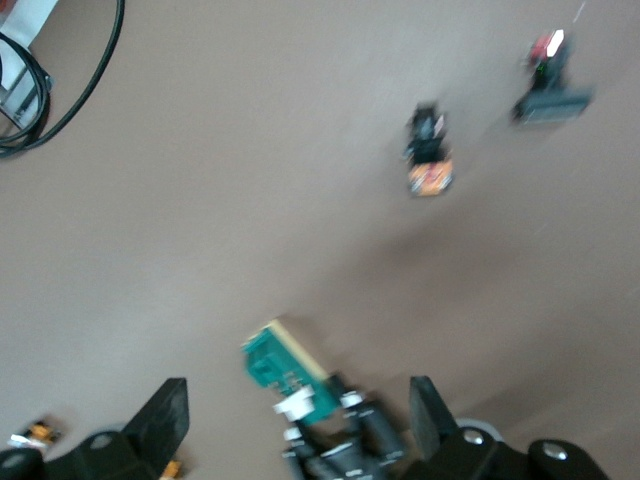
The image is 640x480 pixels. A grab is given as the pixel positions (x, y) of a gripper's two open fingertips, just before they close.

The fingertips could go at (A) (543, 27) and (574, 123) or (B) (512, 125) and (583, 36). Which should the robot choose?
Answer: A

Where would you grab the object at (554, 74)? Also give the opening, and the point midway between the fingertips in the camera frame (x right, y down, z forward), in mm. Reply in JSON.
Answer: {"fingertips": [[500, 99], [579, 68]], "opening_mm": 64, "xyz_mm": [183, -133, 324]}

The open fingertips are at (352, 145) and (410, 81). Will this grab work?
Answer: No

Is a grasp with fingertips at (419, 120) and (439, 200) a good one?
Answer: No

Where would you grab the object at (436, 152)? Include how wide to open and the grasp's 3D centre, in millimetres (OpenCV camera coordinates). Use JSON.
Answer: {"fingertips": [[395, 154], [459, 147]], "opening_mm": 57, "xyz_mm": [96, -83, 355]}

